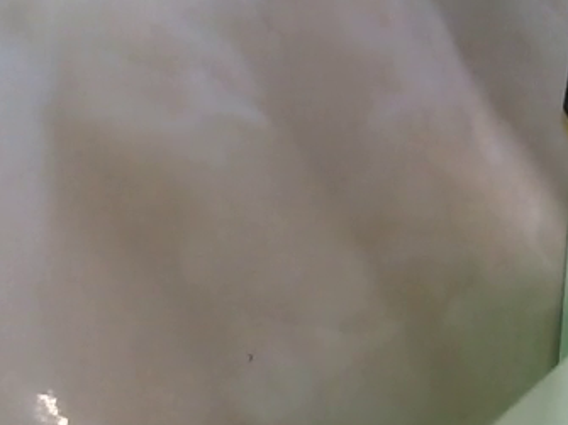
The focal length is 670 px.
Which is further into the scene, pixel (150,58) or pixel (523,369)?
pixel (523,369)

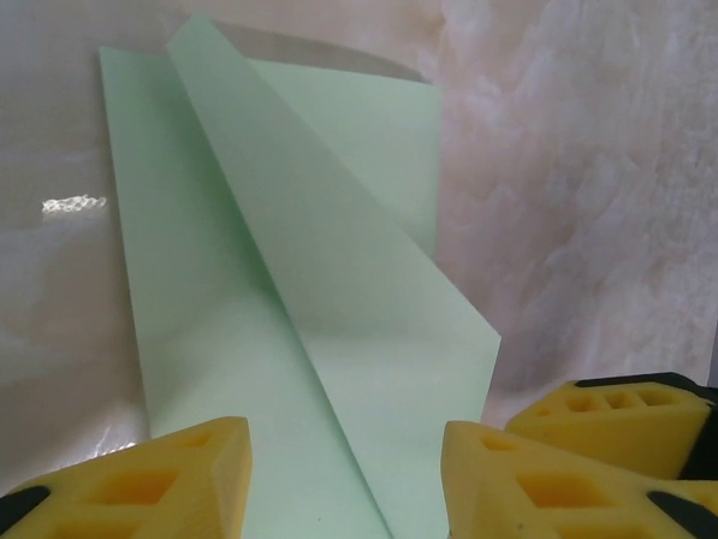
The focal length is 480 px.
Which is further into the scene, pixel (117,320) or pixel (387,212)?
pixel (387,212)

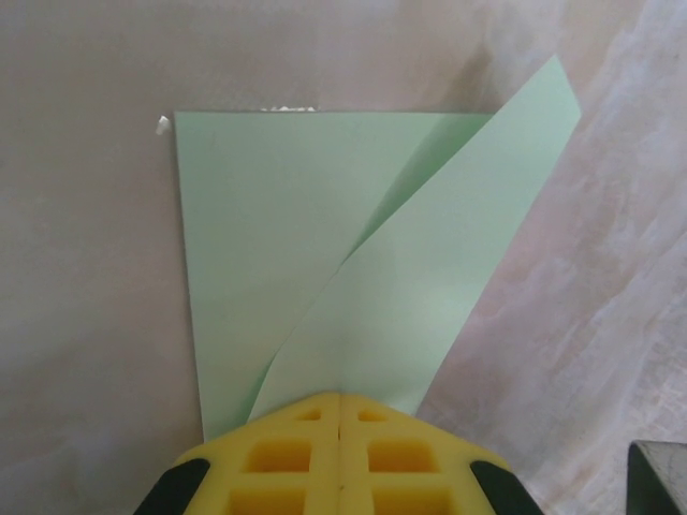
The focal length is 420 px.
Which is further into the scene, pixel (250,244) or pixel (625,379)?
pixel (625,379)

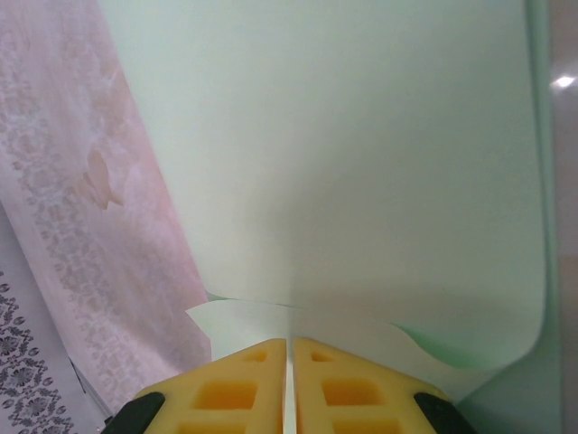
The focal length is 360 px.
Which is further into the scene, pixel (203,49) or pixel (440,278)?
pixel (203,49)

